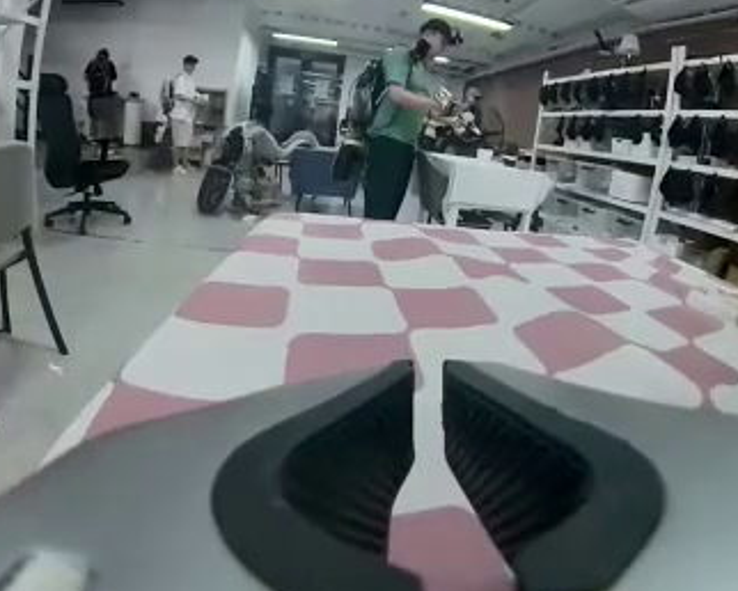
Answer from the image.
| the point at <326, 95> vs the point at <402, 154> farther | point at <326, 95> |
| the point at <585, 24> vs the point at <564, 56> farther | point at <564, 56> |
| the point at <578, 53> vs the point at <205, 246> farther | point at <578, 53> |
